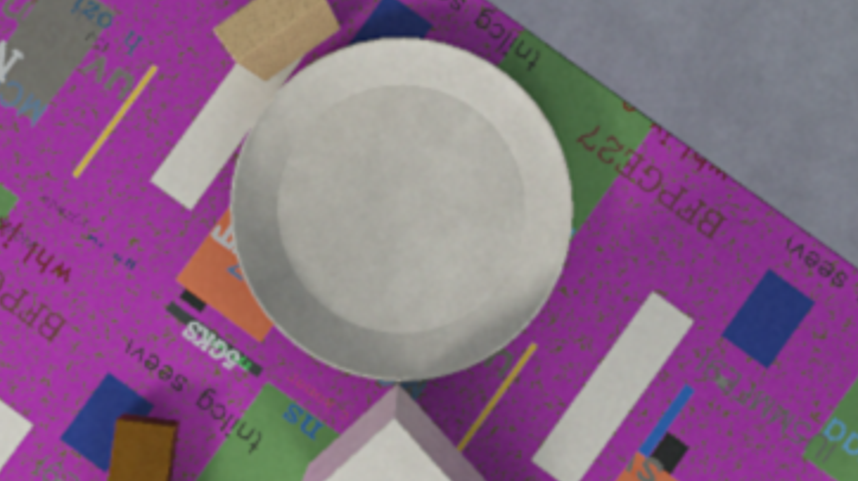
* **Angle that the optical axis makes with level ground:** 87°
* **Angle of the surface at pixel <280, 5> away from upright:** 90°
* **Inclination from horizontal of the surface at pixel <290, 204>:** 1°
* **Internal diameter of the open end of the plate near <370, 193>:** 0.234 m
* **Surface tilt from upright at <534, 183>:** 68°
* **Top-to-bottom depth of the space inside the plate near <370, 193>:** 0.016 m
